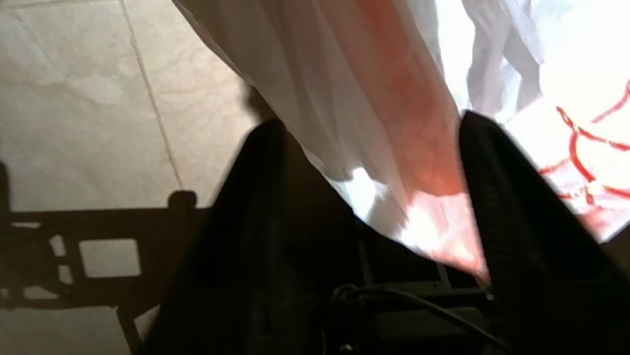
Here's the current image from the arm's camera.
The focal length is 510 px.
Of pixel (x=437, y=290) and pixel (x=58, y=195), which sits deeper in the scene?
Pixel (x=58, y=195) is deeper.
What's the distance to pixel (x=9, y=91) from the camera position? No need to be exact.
Roughly 48 cm from the viewpoint.
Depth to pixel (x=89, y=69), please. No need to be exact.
Roughly 47 cm.
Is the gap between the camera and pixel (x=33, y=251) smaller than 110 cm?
Yes
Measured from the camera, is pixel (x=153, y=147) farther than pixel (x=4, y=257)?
No
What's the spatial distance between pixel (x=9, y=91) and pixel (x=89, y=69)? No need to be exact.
About 8 cm, straight-line.
